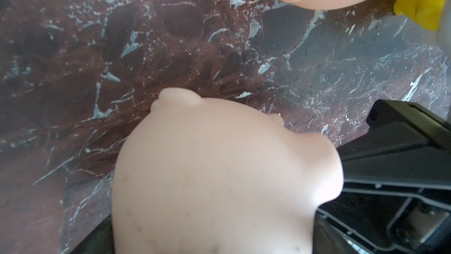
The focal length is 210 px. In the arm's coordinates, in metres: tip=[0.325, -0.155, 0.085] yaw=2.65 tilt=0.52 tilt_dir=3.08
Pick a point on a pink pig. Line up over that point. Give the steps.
Pink pig: at (213, 193)
Where the gripper would land: (210, 221)
Error right in the image ≈ -0.008 m
Error up in the image ≈ 0.028 m
Image right, in the arm's axes = (cos(yaw), sin(yaw)) = (cos(2.65), sin(2.65)) = (-0.882, 0.472)
Image up, in the arm's axes = (-sin(yaw), cos(yaw)) = (-0.472, -0.882)
Move = error right × image right + error up × image up = -0.008 × (-0.882, 0.472) + 0.028 × (-0.472, -0.882) = (-0.006, -0.028) m
New position = tip + move = (0.325, -0.155) + (-0.006, -0.028) = (0.319, -0.183) m
Length of the move = √((-0.006)² + (-0.028)²) = 0.029 m
Lined up before moving (within 0.02 m)? 0.029 ≥ 0.02, so no
